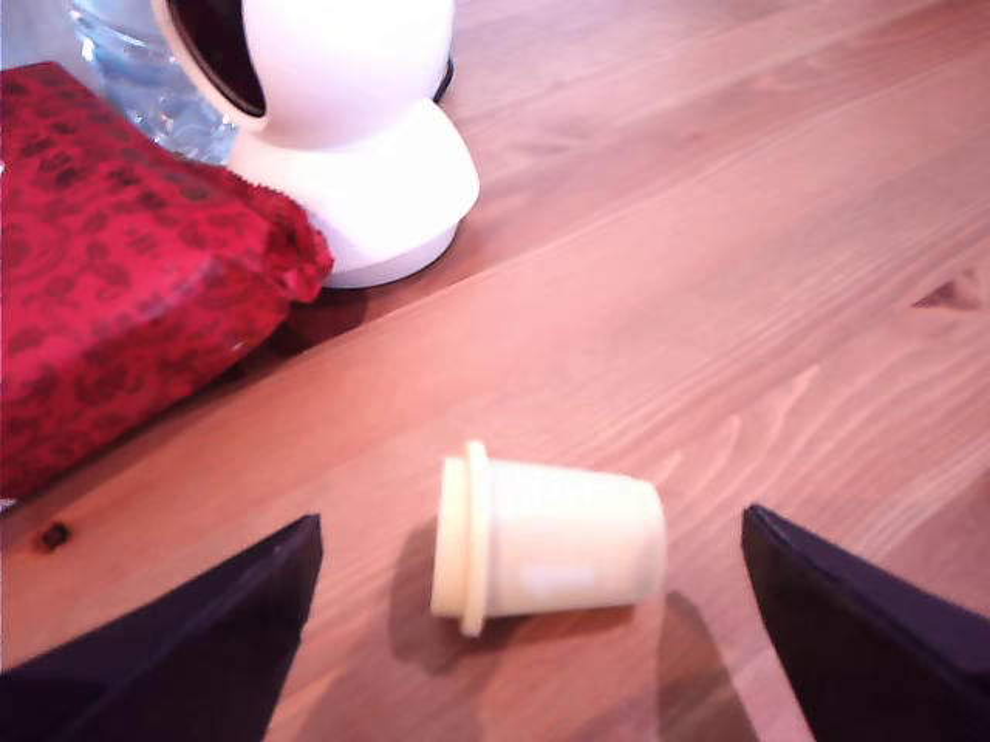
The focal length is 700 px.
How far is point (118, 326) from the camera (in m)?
0.161
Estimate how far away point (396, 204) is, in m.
0.210
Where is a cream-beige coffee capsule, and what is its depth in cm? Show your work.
Position in the image: (546, 540)
Endpoints: (434, 536), (666, 550)
Size in the image = √((666 - 434)² + (550 - 536)²) = 232 px
Actual size ≈ 4.6 cm
Distance = focal length × actual size / size in the image = 700 × 4.6 / 232 = 13.9 cm
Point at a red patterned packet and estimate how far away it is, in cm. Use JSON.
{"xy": [124, 263], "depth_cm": 16.8}
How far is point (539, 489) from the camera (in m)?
0.133
